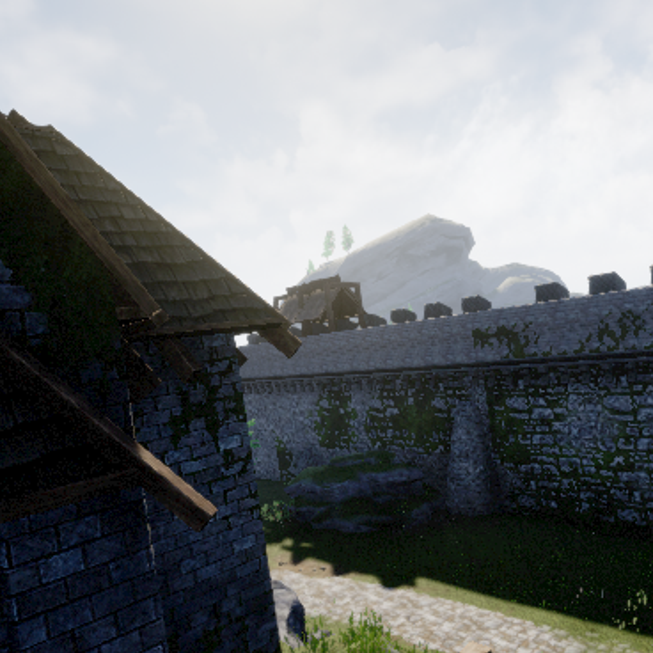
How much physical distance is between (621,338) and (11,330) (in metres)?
23.4

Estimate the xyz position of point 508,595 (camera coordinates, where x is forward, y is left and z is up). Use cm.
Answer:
(1903, -646, -956)

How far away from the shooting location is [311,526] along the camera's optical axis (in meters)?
29.8

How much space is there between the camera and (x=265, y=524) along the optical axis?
31.0 metres

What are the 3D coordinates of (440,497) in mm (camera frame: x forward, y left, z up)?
(29660, -6230, -9320)

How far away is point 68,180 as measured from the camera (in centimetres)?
828

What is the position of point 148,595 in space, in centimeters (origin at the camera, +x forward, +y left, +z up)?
(432, 134, -206)

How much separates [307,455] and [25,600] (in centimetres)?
3713

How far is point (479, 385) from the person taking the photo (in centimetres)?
2875

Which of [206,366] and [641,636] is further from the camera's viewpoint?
[641,636]

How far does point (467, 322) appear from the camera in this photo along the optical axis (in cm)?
2845

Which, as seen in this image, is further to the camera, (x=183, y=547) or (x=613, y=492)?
(x=613, y=492)

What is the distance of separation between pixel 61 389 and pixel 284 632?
31.6ft

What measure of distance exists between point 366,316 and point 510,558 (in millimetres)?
21304

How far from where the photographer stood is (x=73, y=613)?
400cm

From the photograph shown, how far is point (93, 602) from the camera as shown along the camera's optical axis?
4084 mm

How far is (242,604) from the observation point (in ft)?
26.6

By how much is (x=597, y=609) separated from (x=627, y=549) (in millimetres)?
5136

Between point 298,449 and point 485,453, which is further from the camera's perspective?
point 298,449

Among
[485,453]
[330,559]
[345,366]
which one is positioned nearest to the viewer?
[330,559]

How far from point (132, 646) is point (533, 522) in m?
25.2

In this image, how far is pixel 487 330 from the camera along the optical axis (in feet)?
90.5

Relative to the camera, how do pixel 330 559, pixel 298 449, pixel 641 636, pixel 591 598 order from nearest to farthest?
1. pixel 641 636
2. pixel 591 598
3. pixel 330 559
4. pixel 298 449
